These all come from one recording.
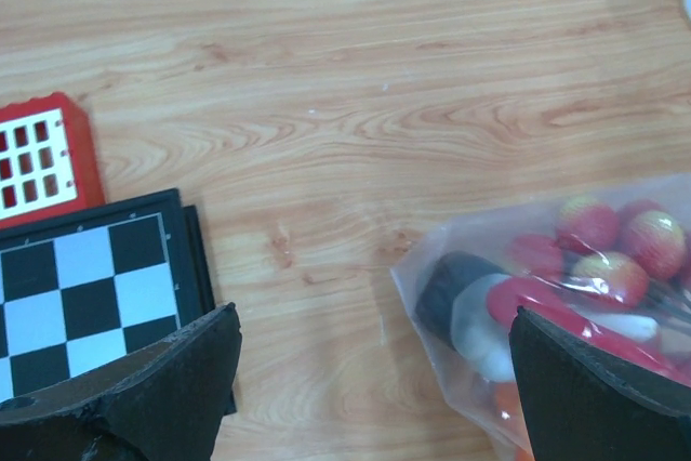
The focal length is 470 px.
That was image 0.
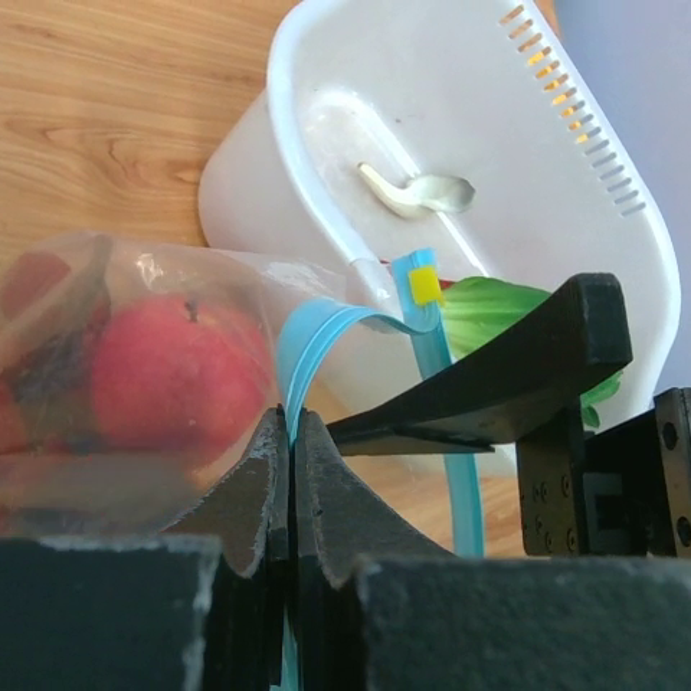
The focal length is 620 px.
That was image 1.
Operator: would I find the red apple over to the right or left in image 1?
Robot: left
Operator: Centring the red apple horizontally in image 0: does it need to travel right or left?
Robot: left
